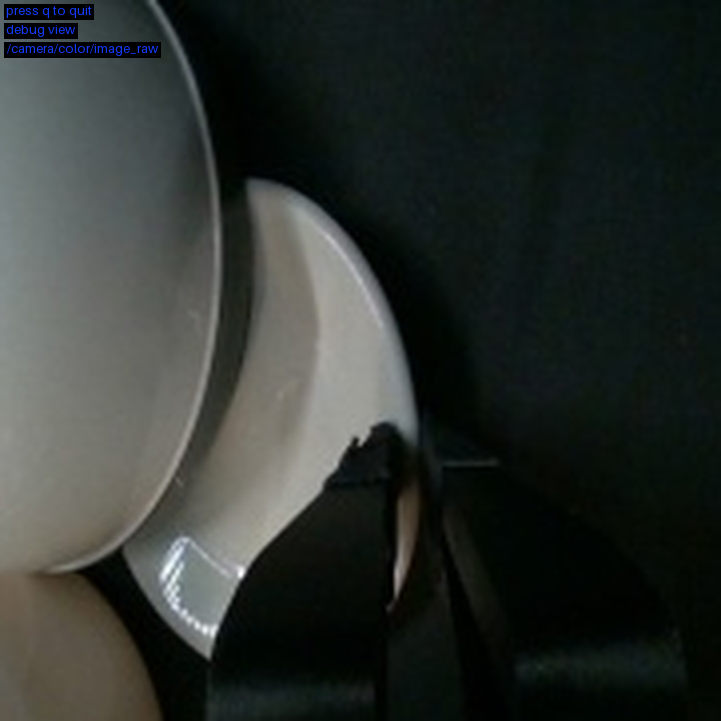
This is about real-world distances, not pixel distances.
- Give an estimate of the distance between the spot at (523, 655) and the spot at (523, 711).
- 0.005 m
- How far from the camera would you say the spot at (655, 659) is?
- 0.069 m
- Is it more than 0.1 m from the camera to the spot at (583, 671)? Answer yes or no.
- no
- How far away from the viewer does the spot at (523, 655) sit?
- 0.070 m
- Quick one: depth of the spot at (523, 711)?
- 0.070 m
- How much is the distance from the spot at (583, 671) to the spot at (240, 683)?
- 0.039 m
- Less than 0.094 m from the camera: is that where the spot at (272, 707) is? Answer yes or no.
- yes
